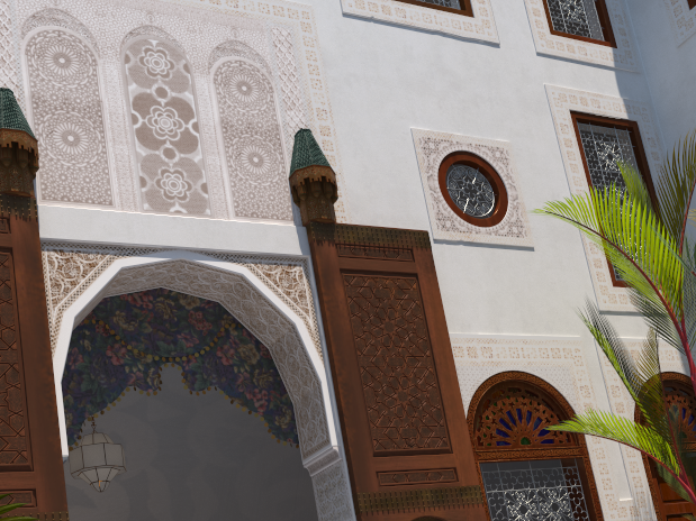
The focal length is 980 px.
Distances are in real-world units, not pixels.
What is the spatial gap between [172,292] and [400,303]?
93 cm

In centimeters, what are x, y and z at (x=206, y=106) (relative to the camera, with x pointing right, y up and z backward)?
(-57, 61, -415)

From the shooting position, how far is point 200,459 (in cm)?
592

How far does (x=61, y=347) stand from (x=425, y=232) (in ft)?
5.50

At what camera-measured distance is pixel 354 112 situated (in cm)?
453

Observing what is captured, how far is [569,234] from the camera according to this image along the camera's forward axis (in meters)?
4.87

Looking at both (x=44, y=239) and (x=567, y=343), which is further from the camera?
(x=567, y=343)

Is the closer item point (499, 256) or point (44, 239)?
point (44, 239)

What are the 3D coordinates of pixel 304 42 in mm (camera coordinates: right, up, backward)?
(-194, 934, -4561)

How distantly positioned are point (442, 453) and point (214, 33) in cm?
199

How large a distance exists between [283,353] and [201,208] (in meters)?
0.65

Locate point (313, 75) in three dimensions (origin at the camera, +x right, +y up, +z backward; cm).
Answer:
(-15, 78, -450)

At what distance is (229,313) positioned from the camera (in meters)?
4.09

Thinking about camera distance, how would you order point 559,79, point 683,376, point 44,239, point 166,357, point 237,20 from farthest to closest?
point 559,79 → point 683,376 → point 237,20 → point 166,357 → point 44,239

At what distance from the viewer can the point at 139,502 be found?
562 cm

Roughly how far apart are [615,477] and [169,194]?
2.29 m

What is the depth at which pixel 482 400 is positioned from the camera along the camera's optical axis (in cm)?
420

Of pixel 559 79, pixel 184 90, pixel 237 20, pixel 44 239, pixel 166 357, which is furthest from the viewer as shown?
pixel 559 79

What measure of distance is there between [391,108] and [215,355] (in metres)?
1.45

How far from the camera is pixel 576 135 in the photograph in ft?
17.1

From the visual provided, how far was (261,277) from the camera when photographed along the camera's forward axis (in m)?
3.91

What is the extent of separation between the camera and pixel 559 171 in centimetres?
503
